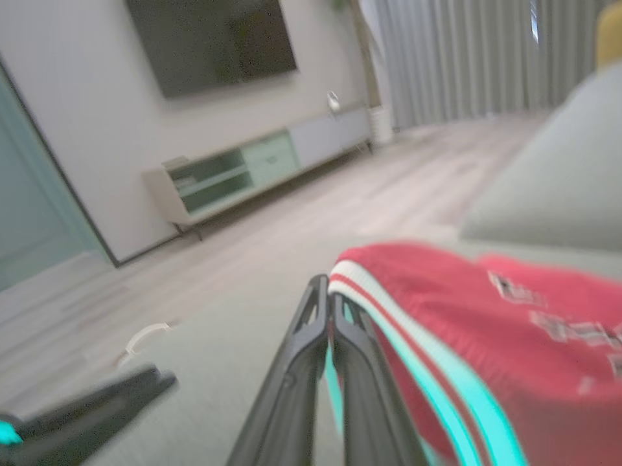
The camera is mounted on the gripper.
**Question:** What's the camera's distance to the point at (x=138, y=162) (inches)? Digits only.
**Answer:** 83.3

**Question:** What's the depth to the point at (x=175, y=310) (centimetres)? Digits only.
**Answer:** 132.3

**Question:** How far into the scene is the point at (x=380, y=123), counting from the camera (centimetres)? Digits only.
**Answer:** 333.8

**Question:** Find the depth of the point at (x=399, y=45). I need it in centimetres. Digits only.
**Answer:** 358.5

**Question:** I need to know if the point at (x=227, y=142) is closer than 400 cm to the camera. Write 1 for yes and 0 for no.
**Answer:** 1

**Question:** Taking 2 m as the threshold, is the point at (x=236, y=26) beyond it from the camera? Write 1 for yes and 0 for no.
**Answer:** 1

